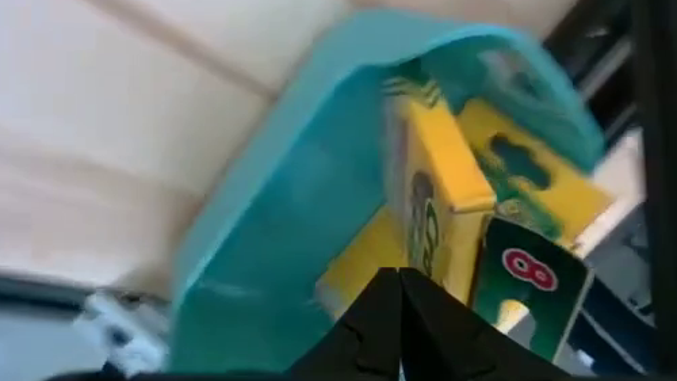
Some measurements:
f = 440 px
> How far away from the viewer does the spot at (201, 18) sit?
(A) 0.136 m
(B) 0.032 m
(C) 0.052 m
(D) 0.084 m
A
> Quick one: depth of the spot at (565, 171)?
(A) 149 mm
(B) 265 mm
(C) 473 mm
A
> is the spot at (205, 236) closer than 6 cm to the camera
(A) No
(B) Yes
A
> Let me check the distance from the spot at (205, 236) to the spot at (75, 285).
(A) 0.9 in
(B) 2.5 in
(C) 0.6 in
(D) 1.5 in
B
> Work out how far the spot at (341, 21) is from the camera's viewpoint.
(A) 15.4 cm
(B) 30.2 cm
A
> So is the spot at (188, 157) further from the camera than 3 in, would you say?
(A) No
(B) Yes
B
